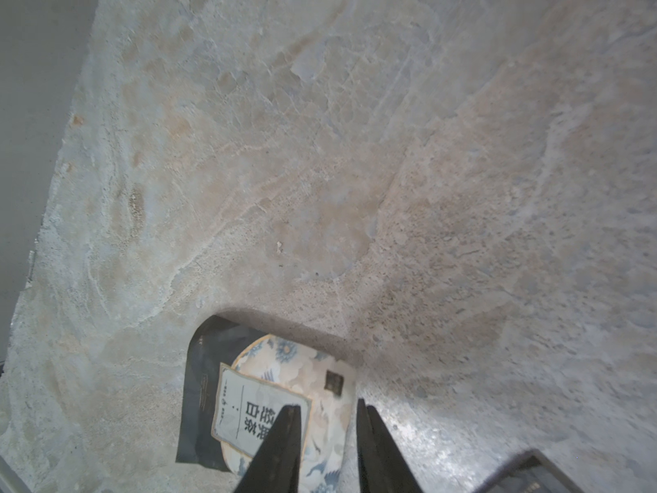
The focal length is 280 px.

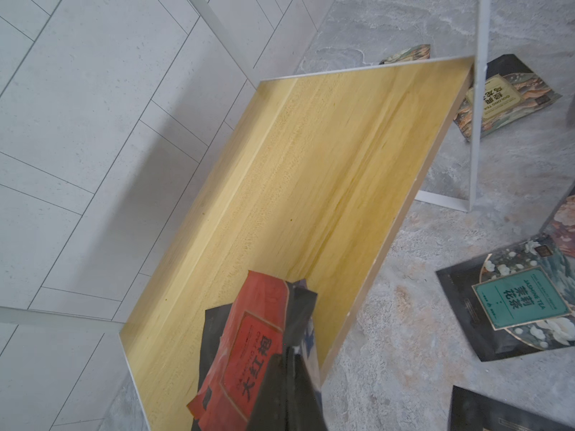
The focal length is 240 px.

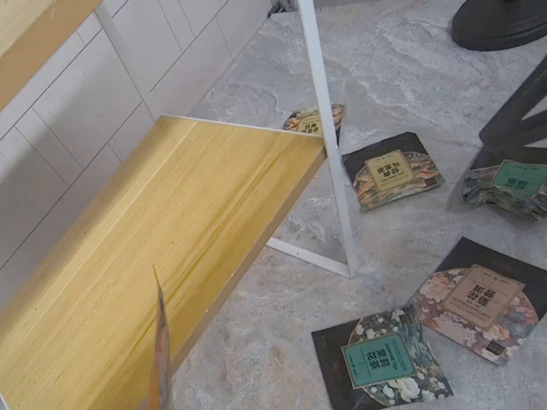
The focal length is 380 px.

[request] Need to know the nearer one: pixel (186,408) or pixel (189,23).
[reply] Pixel (186,408)
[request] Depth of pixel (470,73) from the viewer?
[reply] 53.7 cm
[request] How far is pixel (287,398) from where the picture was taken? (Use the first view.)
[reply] 11.6 cm
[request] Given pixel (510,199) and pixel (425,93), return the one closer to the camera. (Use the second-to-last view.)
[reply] Pixel (425,93)
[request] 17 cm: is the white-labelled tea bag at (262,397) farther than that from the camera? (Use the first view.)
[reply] Nope
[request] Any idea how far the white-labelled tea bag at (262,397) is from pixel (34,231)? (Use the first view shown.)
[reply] 19.6 cm
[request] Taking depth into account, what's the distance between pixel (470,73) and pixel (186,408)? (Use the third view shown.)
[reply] 48.3 cm
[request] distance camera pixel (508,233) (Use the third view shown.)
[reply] 39.6 cm
